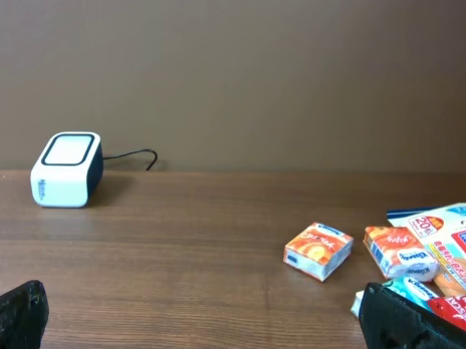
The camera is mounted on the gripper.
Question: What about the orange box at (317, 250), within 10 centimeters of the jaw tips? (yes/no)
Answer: No

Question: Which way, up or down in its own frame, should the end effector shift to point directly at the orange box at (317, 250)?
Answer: Down

